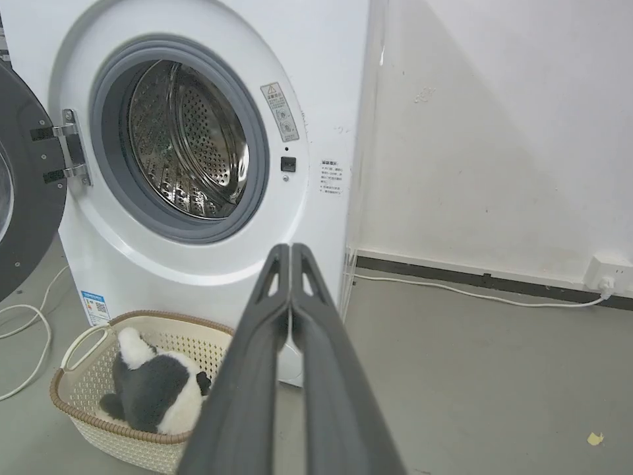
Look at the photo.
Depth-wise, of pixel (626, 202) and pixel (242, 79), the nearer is pixel (242, 79).
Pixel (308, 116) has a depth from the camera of 42 centimeters.
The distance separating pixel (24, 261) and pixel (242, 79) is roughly 48 centimeters.
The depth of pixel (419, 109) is 87 centimeters.
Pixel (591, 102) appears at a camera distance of 79 centimeters.
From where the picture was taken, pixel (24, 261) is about 50 centimeters away.
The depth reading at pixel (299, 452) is 56 centimeters.
